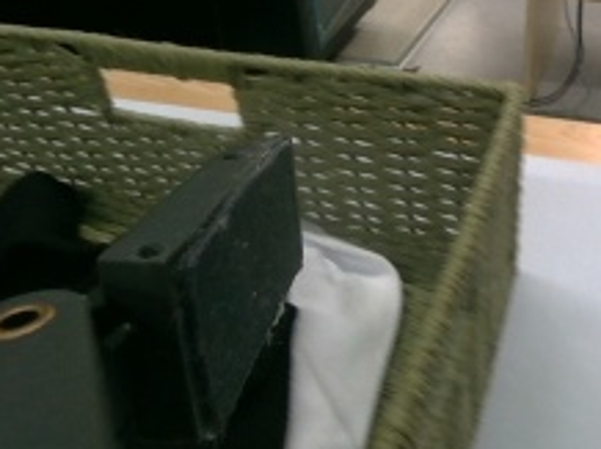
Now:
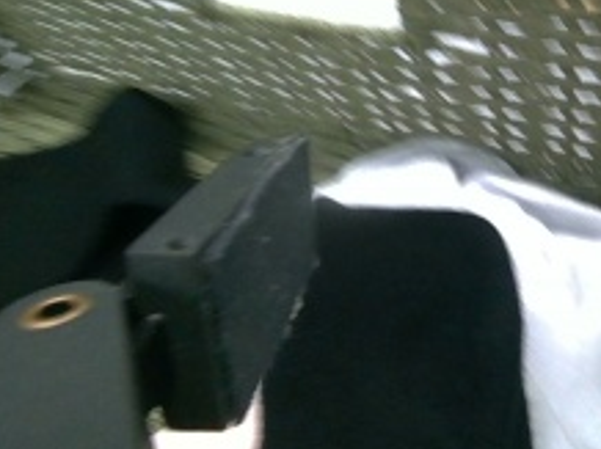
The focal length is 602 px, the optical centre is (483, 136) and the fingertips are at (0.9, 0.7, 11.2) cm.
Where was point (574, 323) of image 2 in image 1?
[341, 320]
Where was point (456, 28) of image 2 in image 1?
[278, 128]
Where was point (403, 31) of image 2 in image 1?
[244, 129]
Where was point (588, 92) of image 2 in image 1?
[366, 171]
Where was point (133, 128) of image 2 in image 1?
[38, 199]
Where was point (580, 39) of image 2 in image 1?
[355, 135]
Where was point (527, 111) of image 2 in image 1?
[330, 185]
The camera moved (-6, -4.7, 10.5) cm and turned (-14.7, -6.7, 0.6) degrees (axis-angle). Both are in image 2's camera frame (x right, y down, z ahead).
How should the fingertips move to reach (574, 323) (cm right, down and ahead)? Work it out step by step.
In image 1: (341, 320)
Lens distortion: small
Without the rotation = (341, 320) rotated by (14.7, 6.7, -0.6) degrees = (419, 159)
Parallax in y = 159 − 323 = -164 px
Pixels from centre = 159 − 136 = 23 px
Depth = (focal length × move down − pixels from centre × move ahead) / parallax = (602 × (-4.7) − 23 × 10.5) / (-164) = (-2829.4 − 241.5) / (-164) = -3070.9 / (-164) = 18.7 cm
Right of the camera = (x − centre x) × depth / focal length = (574 − 483) × 18.7 / 602 = 2.8 cm
Down from the camera = (y − centre y) × depth / focal length = (323 − 136) × 18.7 / 602 = 5.8 cm
Offset = (right, down, depth) − fingertips = (2.8, 5.8, 18.7) − (0.9, 0.7, 11.2) = (1.9, 5.1, 7.5) cm
Between the fingers? no
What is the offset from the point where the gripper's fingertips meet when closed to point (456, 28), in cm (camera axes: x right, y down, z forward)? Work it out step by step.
In image 1: (278, 128)
Lens distortion: small
Without the rotation = (278, 128) rotated by (14.7, 6.7, -0.6) degrees = (347, -26)
Parallax in x = 347 − 456 = -109 px
Pixels from centre = 347 − 483 = -136 px
Depth = (focal length × move right − pixels from centre × move ahead) / parallax = (602 × (-6) − (-136) × 10.5) / (-109) = (-3612 − (-1428)) / (-109) = -2184 / (-109) = 20.0 cm
Right of the camera = (x − centre x) × depth / focal length = (456 − 483) × 20.0 / 602 = -0.9 cm
Down from the camera = (y − centre y) × depth / focal length = (28 − 136) × 20.0 / 602 = -3.6 cm
Offset = (right, down, depth) − fingertips = (-0.9, -3.6, 20.0) − (0.9, 0.7, 11.2) = (-1.8, -4.3, 8.8) cm
Between the fingers? no
